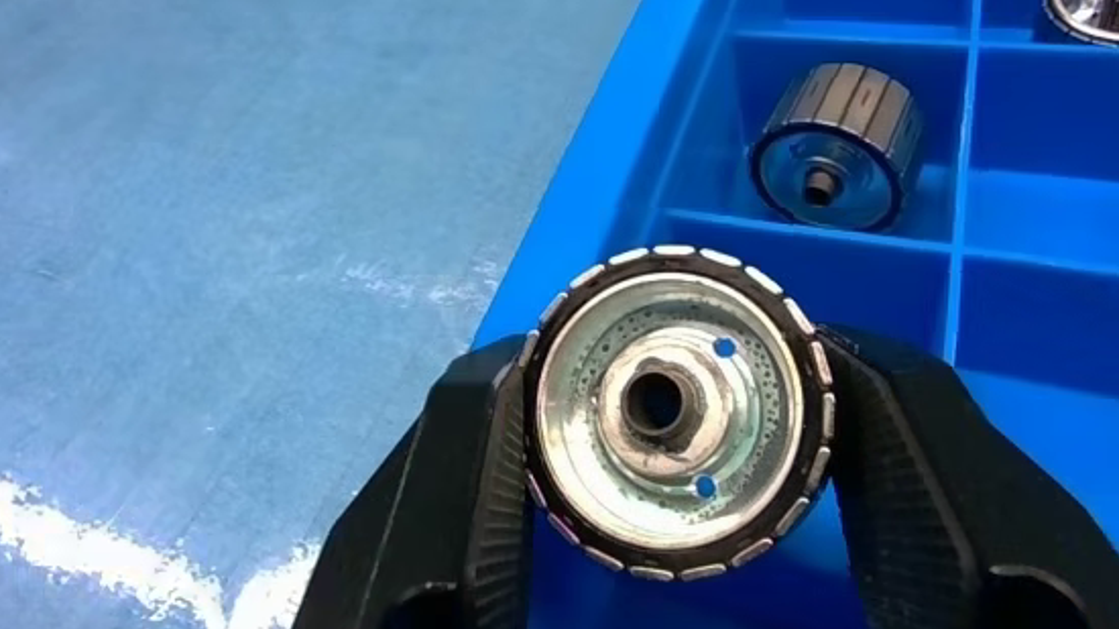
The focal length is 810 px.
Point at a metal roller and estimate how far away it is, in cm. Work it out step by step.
Location: (835, 153)
Edges: (761, 135), (917, 154)
Apparent size = √((917 - 761)² + (154 - 135)²) = 157 px
Actual size ≈ 3.3 cm
Distance from the camera = focal length × actual size / apparent size = 810 × 3.3 / 157 = 17.0 cm
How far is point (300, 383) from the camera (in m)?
0.200
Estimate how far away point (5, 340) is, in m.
0.225
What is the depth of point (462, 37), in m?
0.290
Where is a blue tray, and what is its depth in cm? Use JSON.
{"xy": [1079, 275], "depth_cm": 13.3}
